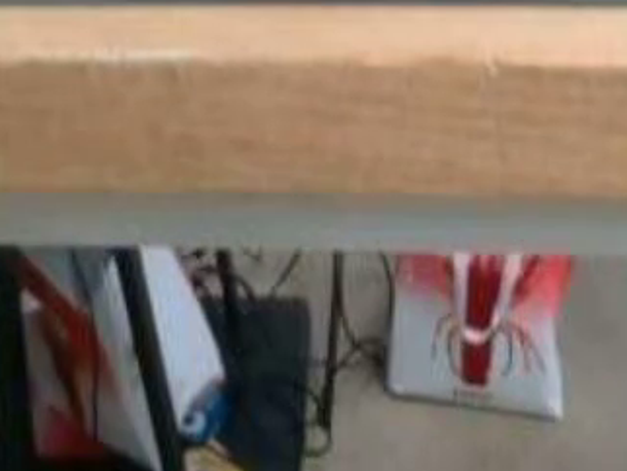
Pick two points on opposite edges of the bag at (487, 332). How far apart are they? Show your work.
Real size ≈ 25.7 cm
Endpoints: (392, 326), (556, 337)
Size in pixels = sqrt((556 - 392)^2 + (337 - 326)^2) = 164 px
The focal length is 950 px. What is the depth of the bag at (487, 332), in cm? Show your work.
Distance from the camera = focal length * real size / size in pixels = 950 * 25.7 / 164 = 148.9 cm
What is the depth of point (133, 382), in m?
1.132
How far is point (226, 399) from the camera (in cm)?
140.3
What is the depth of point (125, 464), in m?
1.279
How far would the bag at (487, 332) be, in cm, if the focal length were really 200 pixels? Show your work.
Distance from the camera = focal length * real size / size in pixels = 200 * 25.7 / 164 = 31.3 cm
